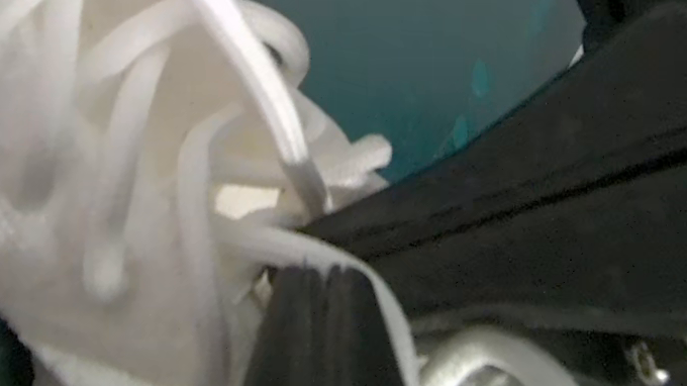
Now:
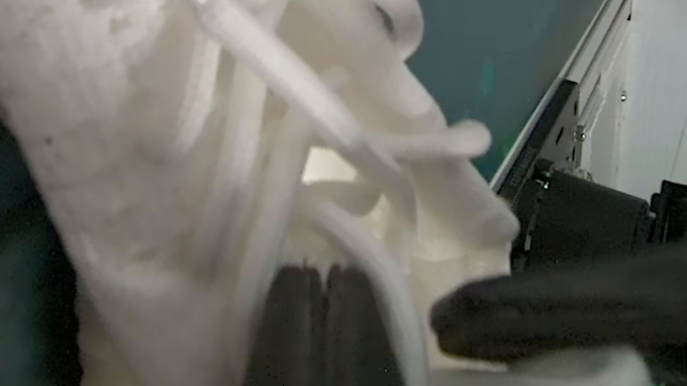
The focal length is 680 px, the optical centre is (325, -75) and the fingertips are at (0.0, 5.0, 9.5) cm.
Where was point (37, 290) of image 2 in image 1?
out of view
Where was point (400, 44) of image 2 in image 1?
[291, 74]
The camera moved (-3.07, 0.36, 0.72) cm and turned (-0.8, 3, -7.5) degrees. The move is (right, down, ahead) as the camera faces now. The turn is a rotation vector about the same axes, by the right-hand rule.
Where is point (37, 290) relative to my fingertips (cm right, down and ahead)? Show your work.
Match in image 1: out of view, so can't triangulate
Depth ≈ 13.1 cm
Right of the camera ≈ -5.5 cm
Down from the camera ≈ 6.6 cm
Offset = (right, down, depth) − fingertips = (-5.5, 6.6, 13.1) − (0.0, 5.0, 9.5) = (-5.5, 1.6, 3.6) cm
If I closed now, would that point be between the fingertips? no
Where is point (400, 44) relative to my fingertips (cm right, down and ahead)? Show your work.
Match in image 1: (291, 74)
Lens distortion: small
Without the rotation = (291, 74) rotated by (0.8, -3, 7.5) degrees = (237, 57)
Disparity in x = 237 − 400 = -163 px
Pixels from centre = 237 − 325 = -88 px
Depth = (focal length × move right − pixels from centre × move ahead) / disparity = (680 × (-3.07) − (-88) × 0.72) / (-163) = (-2087.6 − (-63.36)) / (-163) = -2024.24 / (-163) = 12.4 cm
Right of the camera = (x − centre x) × depth / focal length = (400 − 325) × 12.4 / 680 = 1.4 cm
Down from the camera = (y − centre y) × depth / focal length = (44 − (-75)) × 12.4 / 680 = 2.2 cm
Offset = (right, down, depth) − fingertips = (1.4, 2.2, 12.4) − (0.0, 5.0, 9.5) = (1.4, -2.8, 2.9) cm
If I closed now, would that point be between the fingertips? no
